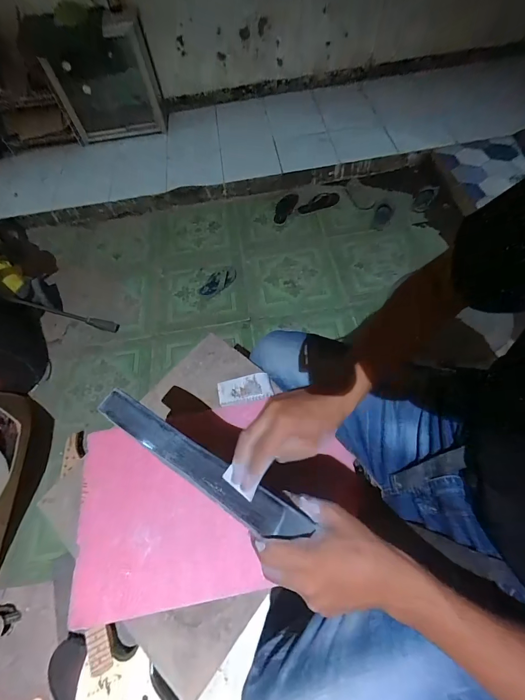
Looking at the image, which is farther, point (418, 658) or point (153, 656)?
point (153, 656)

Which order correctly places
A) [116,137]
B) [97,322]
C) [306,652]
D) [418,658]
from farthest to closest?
[116,137], [97,322], [306,652], [418,658]

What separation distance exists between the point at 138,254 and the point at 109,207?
1.265 ft

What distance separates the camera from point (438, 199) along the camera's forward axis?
1522mm

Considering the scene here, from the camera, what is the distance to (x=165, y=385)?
75.8cm

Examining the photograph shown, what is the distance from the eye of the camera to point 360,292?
4.421 feet

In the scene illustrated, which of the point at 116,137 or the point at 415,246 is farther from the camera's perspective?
the point at 116,137

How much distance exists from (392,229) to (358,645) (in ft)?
4.977

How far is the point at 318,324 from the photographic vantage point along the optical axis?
1.269 m

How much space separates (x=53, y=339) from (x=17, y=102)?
1.250m

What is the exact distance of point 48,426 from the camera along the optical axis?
114.2 centimetres

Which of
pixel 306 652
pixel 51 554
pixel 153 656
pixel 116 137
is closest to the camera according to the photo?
pixel 306 652

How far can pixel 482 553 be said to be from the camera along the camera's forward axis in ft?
1.272

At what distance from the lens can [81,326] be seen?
4.248 feet

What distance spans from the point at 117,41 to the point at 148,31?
0.320 meters

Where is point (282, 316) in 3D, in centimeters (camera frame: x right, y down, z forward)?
(7.7, -13.0, 130.8)

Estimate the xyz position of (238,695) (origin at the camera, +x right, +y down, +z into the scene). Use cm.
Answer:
(-5.8, 82.7, 79.3)

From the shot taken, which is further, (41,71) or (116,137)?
(116,137)

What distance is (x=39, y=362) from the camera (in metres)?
1.235

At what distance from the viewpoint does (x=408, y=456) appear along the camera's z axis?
1.651ft

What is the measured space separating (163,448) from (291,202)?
1430mm

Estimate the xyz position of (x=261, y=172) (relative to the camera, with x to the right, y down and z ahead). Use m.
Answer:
(-0.008, -1.138, 2.127)

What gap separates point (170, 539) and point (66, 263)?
1.413m
